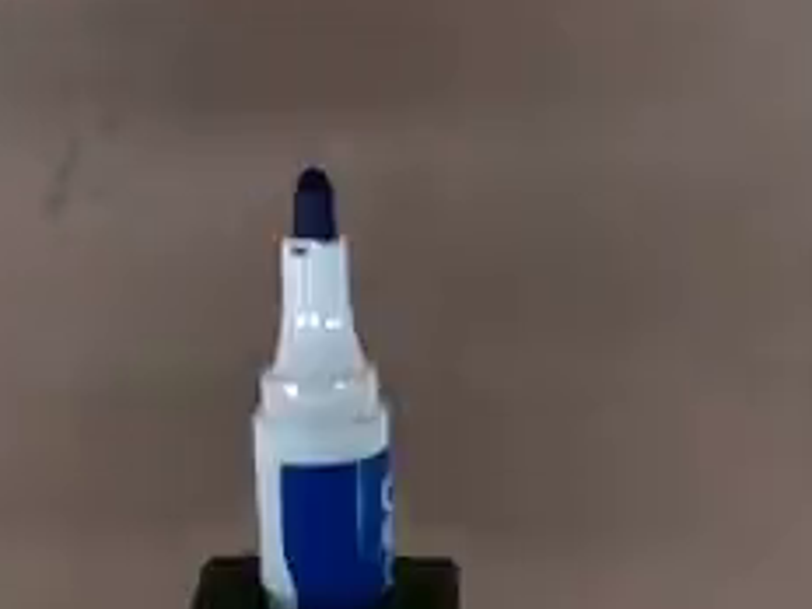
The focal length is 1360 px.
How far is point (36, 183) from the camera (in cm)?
25.9
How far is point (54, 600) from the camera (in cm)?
27.5
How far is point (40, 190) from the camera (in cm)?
25.9
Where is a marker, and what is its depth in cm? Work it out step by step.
Pixel: (320, 418)
Edge pixels: (264, 572), (390, 572)
Apparent size = 390 - 264 = 126 px
Physical size ~ 1.3 cm
Distance from the camera = focal length * physical size / apparent size = 1360 * 1.3 / 126 = 14.0 cm
